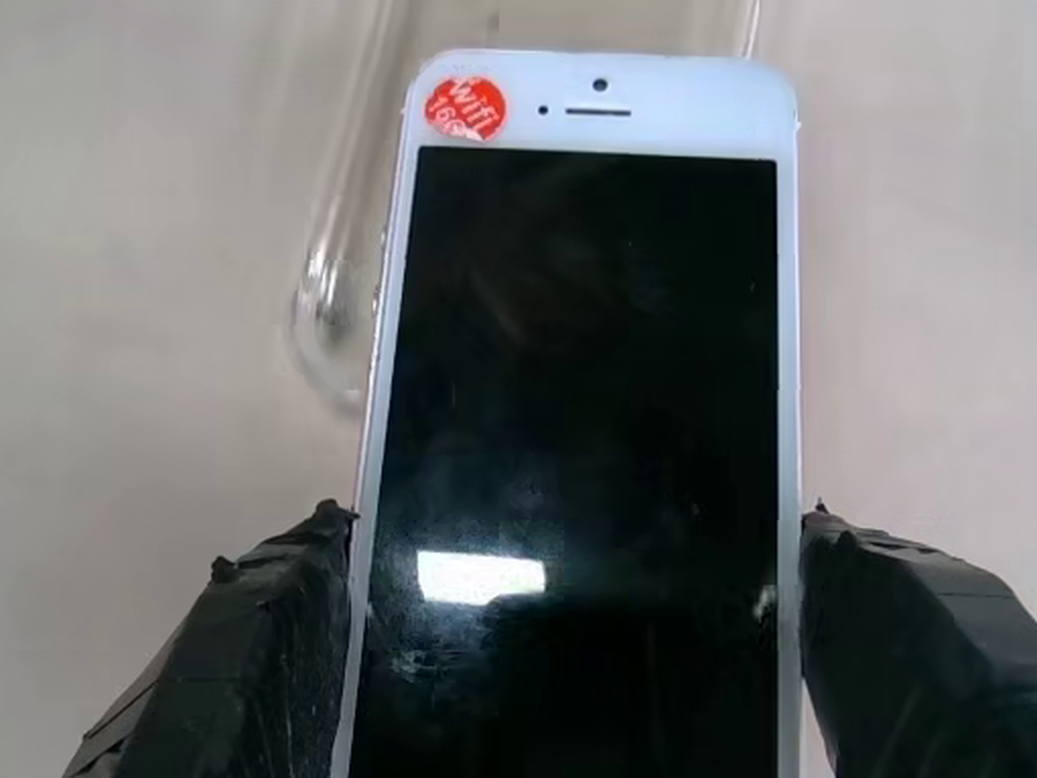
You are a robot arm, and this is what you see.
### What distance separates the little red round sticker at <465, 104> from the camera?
About 0.106m.

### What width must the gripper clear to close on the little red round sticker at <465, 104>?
0.011m wide.

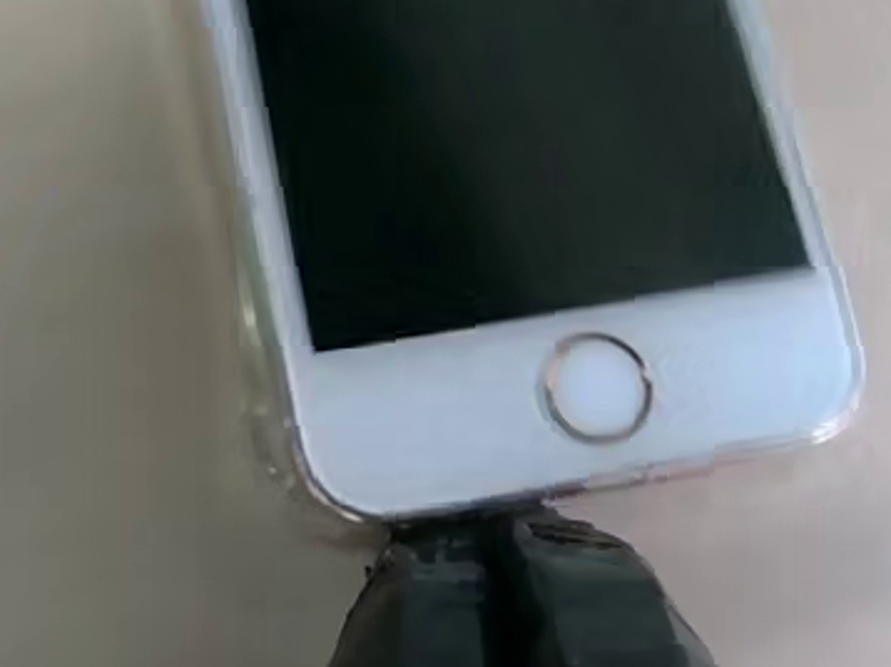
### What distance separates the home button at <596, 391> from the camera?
About 0.097m.

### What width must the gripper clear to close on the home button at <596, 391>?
0.011m wide.

